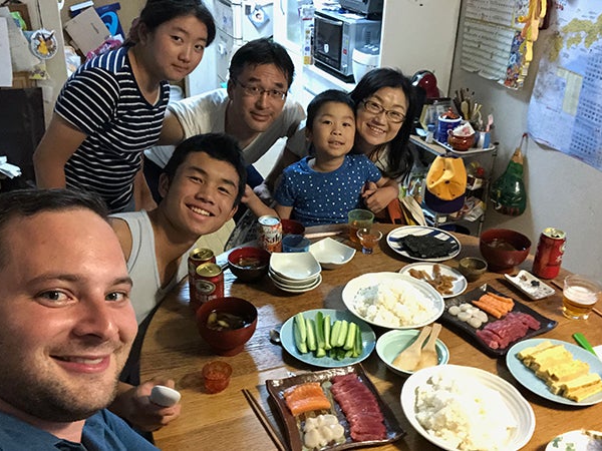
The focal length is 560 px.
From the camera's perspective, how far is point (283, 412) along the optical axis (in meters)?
1.16

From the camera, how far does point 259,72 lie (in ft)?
7.05

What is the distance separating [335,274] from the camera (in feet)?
5.70

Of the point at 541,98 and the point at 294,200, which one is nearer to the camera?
the point at 294,200

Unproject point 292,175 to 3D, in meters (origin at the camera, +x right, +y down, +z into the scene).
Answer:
(-0.03, -0.20, 2.20)

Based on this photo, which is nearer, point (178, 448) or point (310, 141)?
point (178, 448)

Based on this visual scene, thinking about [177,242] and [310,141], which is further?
[310,141]

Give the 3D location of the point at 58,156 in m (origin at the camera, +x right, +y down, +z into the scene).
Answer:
(-0.83, -0.24, 1.91)

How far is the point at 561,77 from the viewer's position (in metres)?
2.85

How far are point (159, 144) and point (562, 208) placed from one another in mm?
2089

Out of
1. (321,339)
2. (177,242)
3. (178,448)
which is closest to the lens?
(178,448)

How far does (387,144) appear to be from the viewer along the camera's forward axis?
95.0 inches

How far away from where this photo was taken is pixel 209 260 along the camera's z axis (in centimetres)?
156

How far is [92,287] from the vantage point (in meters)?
0.87

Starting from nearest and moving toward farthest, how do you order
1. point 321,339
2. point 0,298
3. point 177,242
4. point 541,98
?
point 0,298
point 321,339
point 177,242
point 541,98

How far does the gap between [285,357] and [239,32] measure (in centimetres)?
402

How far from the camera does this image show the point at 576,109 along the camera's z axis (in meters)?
2.80

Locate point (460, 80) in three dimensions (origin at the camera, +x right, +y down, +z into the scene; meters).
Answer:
(1.01, -0.92, 3.53)

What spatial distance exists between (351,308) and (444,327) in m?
0.26

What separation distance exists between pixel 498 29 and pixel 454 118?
550 mm

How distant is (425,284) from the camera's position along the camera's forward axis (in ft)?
5.33

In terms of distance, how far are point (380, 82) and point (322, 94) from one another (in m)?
0.24

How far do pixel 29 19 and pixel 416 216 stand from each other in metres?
2.13
